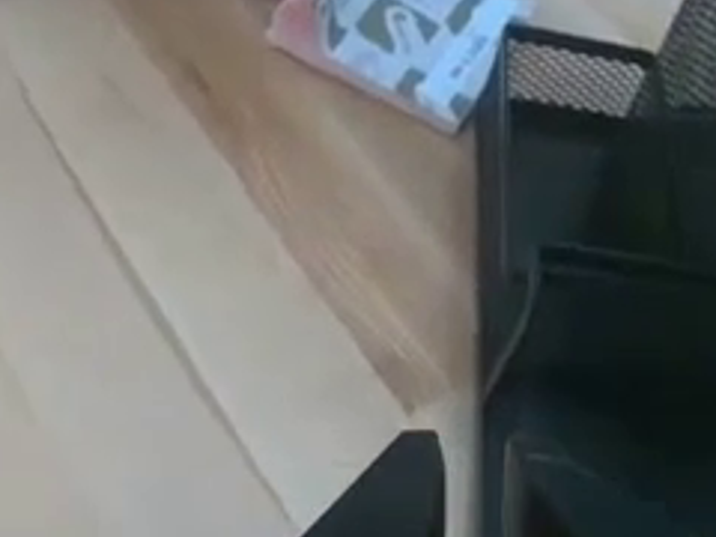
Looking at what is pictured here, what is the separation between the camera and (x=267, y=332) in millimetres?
277

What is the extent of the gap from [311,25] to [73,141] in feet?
0.323

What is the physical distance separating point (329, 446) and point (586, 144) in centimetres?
15.3

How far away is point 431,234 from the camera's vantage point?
0.309m

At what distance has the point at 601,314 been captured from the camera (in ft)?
0.834

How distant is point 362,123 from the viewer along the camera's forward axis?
1.093 ft

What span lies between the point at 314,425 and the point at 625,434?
0.089 meters

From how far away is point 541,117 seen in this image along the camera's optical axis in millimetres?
344

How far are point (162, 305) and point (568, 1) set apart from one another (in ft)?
0.721

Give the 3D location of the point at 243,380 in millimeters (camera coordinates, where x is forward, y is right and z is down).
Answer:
(266, -31, 31)

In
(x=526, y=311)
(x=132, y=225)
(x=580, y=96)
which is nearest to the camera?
(x=526, y=311)

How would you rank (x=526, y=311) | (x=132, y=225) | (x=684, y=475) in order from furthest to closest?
(x=132, y=225) > (x=684, y=475) > (x=526, y=311)

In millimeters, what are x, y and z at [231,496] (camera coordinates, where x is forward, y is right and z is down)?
(245, -32, 58)

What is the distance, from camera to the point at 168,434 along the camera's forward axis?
253 mm

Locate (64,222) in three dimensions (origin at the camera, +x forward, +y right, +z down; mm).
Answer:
(289, -87, -13)

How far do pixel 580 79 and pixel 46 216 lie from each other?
0.181 metres

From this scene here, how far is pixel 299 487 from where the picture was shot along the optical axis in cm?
24.9

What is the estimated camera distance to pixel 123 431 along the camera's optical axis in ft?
0.826

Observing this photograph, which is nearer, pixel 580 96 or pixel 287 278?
pixel 287 278

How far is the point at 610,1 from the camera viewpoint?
40.0cm

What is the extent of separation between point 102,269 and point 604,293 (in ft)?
0.462
